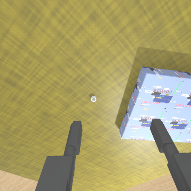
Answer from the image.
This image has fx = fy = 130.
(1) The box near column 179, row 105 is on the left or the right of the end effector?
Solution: right
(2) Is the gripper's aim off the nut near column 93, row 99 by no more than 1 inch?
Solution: nope
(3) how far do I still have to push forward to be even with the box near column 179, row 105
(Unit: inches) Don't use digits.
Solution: three inches
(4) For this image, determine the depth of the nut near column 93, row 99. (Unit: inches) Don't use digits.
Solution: ten inches
